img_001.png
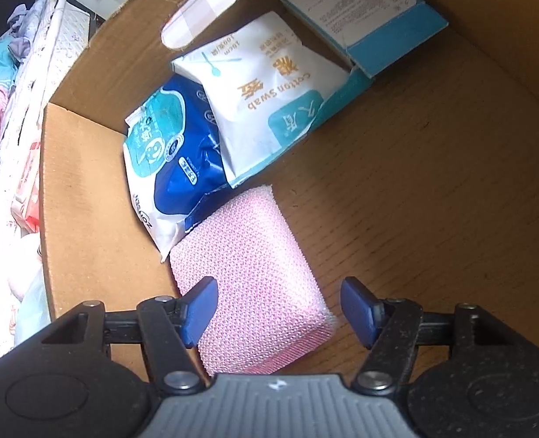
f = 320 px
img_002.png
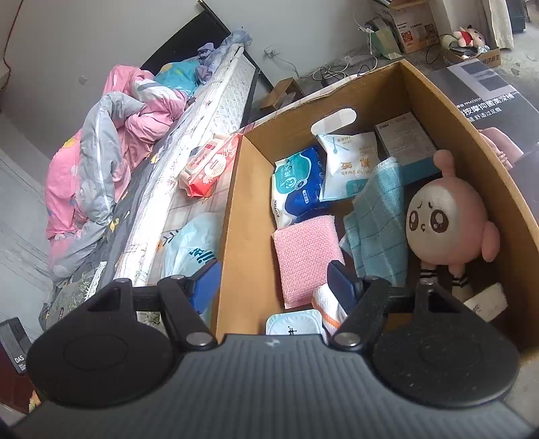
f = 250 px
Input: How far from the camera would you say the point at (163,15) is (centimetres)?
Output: 140.8 cm
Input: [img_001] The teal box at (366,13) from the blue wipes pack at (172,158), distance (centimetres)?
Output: 16.5 cm
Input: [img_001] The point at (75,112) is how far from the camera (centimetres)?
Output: 23.6 cm
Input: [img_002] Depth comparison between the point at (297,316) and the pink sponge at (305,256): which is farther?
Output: the pink sponge at (305,256)
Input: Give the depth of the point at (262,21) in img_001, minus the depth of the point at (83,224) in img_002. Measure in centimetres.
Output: -82.7 cm
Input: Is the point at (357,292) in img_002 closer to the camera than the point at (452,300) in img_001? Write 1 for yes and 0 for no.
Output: 1
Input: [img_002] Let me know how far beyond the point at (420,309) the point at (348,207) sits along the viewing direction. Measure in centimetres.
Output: 27.3 cm
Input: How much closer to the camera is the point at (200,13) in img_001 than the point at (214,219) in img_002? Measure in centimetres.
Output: 15.9 cm
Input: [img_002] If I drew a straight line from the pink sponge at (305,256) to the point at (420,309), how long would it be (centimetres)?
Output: 24.8 cm
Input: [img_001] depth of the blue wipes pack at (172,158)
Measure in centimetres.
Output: 20.8 cm
